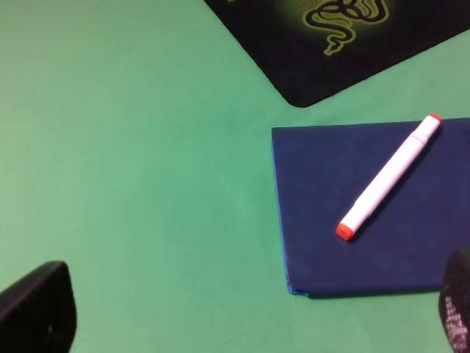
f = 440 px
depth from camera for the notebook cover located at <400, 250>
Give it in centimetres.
36.2
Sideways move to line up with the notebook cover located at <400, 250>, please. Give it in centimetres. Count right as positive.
+12.8
